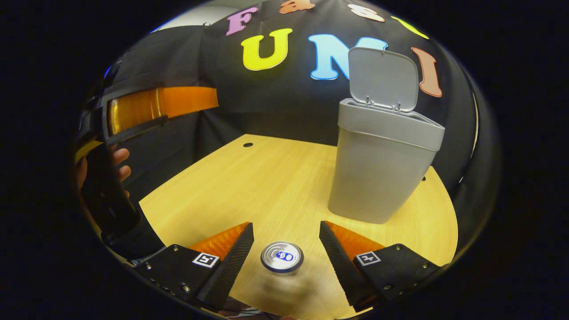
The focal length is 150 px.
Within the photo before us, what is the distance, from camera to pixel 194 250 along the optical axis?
65mm

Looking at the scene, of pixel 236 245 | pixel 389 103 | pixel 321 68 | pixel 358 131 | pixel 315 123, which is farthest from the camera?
pixel 315 123

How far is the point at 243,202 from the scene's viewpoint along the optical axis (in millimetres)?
344

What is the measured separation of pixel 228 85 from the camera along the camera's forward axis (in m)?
0.666

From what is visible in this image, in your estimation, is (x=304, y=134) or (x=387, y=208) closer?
(x=387, y=208)

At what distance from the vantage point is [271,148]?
0.634 m

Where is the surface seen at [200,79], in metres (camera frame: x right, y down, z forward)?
(-0.615, -0.697, 0.695)

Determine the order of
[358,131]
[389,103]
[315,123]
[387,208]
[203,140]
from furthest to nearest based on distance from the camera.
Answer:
[203,140], [315,123], [389,103], [387,208], [358,131]

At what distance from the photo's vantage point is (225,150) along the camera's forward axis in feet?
2.082

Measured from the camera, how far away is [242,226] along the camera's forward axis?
0.128 m

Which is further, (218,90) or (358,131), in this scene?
(218,90)

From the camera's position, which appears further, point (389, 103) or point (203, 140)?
point (203, 140)

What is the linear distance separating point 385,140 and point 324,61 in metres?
0.500

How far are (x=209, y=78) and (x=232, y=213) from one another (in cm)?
95.6

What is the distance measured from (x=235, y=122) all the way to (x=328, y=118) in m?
0.557

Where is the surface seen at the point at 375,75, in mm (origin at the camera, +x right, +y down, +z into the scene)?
(228, -255, 232)

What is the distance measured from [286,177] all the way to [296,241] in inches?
9.11

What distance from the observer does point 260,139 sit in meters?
0.734

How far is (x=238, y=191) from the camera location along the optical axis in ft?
1.250

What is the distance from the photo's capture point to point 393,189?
20.4cm

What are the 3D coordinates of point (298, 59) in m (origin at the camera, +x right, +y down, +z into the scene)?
(0.055, -0.527, 0.456)

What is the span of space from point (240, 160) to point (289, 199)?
290mm

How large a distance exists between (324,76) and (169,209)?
2.528 feet
